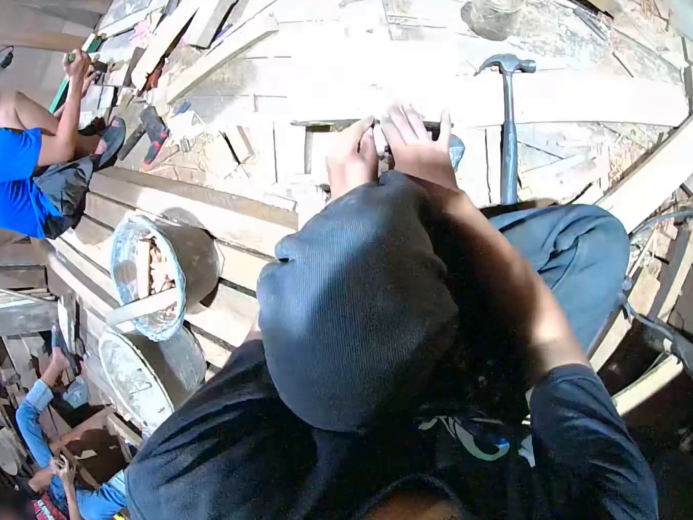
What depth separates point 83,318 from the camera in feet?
4.270

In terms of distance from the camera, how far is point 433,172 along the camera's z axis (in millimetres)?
392

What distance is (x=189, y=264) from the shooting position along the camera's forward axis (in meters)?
0.535

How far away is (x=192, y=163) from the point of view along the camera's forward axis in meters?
0.775

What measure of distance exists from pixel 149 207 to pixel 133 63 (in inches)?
23.52

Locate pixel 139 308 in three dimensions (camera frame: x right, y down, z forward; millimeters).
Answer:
(-443, 101, 555)

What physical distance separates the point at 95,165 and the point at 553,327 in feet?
4.139

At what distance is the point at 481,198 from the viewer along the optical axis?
1.885 ft

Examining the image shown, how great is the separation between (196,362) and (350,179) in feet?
1.959

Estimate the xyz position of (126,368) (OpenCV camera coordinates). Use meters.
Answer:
(-0.627, 0.300, 0.683)

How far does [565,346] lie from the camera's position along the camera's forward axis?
26.8 cm

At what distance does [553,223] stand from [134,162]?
1196 mm

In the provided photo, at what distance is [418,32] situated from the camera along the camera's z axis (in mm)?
532

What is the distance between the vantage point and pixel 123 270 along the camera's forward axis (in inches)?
22.40

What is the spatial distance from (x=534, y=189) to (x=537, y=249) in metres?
0.228

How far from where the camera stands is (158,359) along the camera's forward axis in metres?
0.880

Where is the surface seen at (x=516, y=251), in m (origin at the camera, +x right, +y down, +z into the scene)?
(0.204, -0.011, 0.338)

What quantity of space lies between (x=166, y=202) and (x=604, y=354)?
1106 mm
